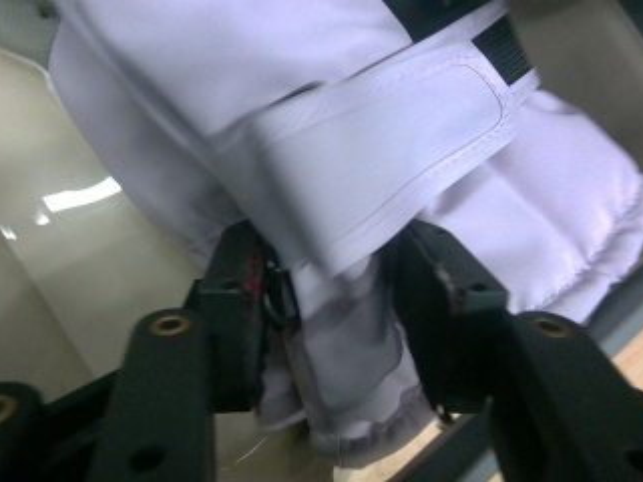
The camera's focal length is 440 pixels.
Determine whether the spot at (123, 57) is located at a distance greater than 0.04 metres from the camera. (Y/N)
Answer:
Y
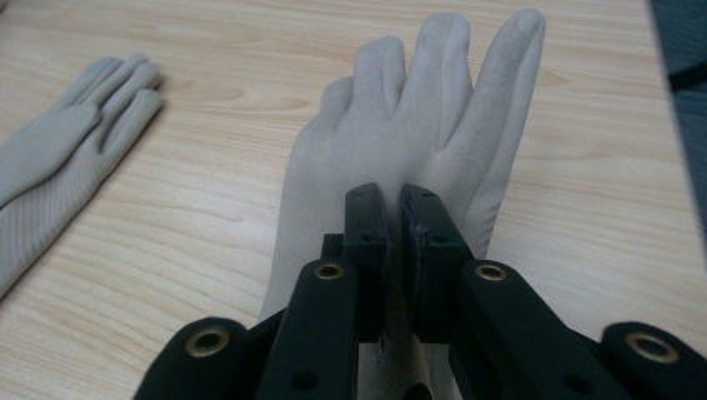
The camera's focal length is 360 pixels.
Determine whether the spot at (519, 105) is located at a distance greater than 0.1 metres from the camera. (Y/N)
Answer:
Y
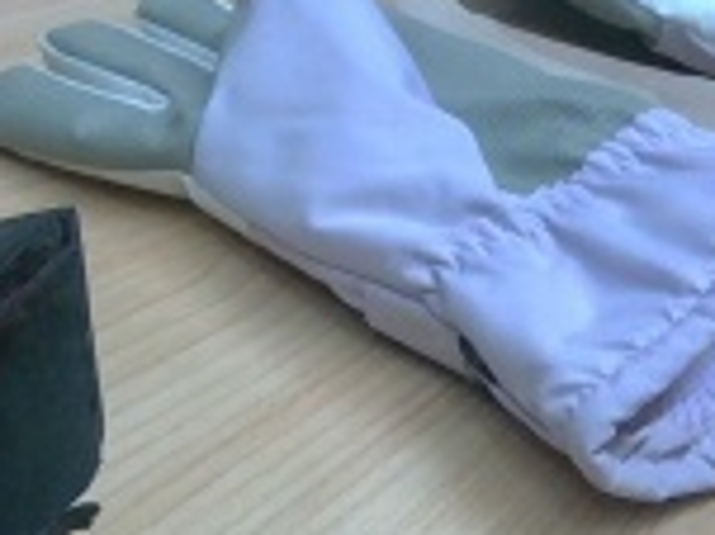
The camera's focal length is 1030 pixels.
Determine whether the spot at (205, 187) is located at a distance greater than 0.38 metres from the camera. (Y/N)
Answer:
N
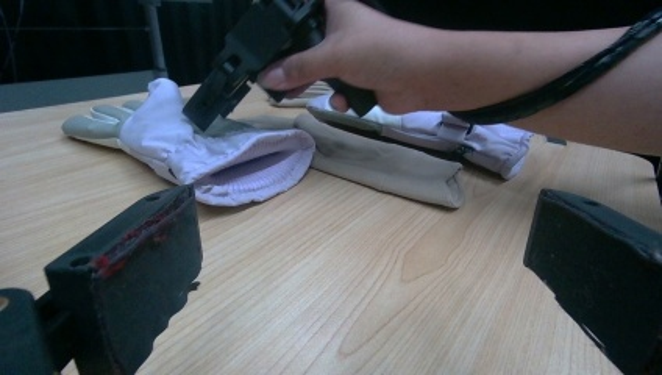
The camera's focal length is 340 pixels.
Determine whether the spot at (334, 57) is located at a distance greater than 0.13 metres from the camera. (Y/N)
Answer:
Y
